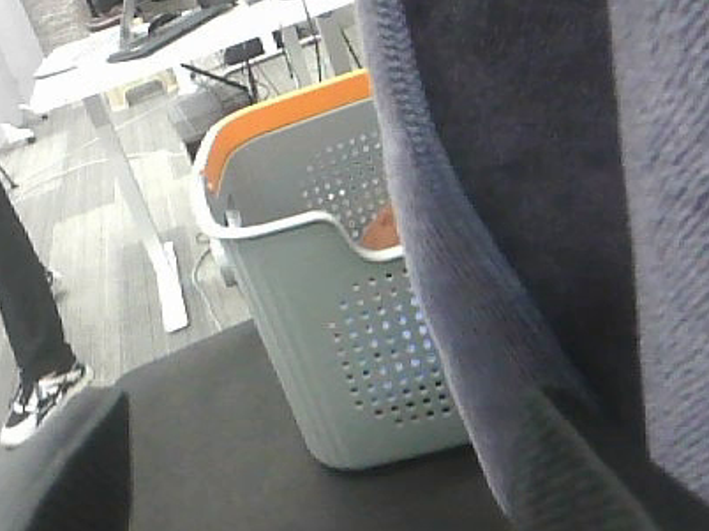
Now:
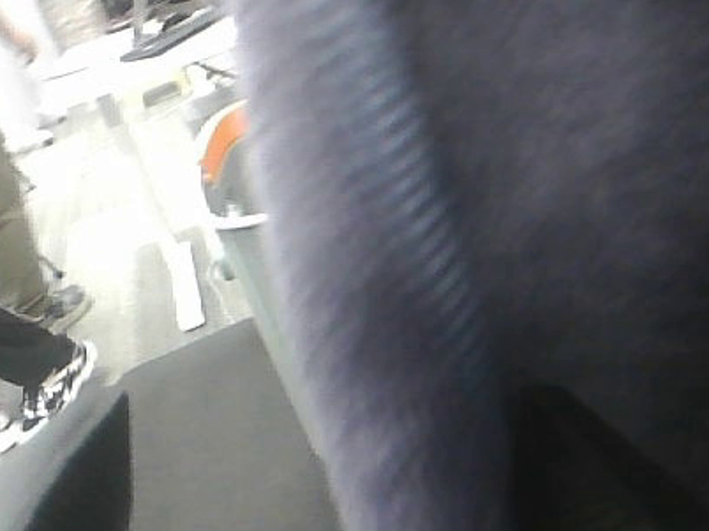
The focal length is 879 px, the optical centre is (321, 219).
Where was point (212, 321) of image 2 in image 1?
[197, 323]
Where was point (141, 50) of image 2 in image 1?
[130, 50]
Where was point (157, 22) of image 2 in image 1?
[144, 21]
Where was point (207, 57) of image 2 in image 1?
[194, 58]
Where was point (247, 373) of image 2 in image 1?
[244, 376]
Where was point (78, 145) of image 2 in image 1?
[61, 144]
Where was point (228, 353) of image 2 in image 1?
[224, 356]
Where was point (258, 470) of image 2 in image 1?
[256, 470]
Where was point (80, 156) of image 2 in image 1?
[63, 153]
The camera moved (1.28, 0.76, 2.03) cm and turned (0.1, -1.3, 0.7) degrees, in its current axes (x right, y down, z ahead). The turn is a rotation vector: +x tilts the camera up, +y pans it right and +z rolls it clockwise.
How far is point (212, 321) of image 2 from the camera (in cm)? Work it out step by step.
In image 1: (197, 323)
Lens distortion: small
Corrected for the turn = (197, 323) rotated by (-0.1, 1.3, -0.7) degrees = (219, 326)
Disparity in x = 219 - 212 = 7 px, too small to triangulate
Estimated depth ≈ 204.9 cm
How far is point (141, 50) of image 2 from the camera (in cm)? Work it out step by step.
In image 1: (130, 50)
Lens distortion: small
Corrected for the turn = (130, 50) rotated by (-0.1, 1.3, -0.7) degrees = (149, 55)
Disparity in x = 149 - 141 = 8 px, too small to triangulate
Estimated depth ≈ 199.3 cm
